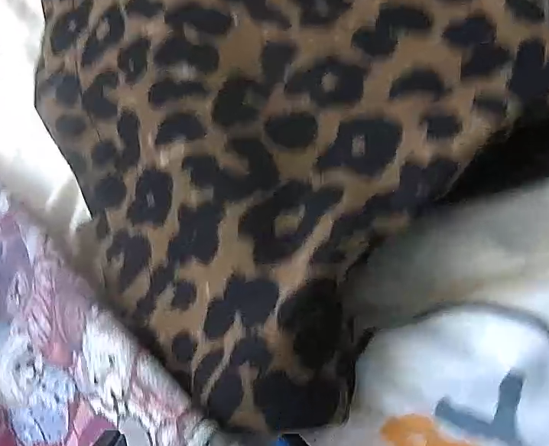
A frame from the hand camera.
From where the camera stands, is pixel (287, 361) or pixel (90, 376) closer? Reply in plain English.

That would be pixel (287, 361).

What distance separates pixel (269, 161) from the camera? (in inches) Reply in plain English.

Roughly 7.6 in from the viewpoint.

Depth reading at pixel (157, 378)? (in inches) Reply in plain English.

Its depth is about 7.4 in.

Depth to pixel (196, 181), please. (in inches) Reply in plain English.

Pixel (196, 181) sits about 7.7 in away.

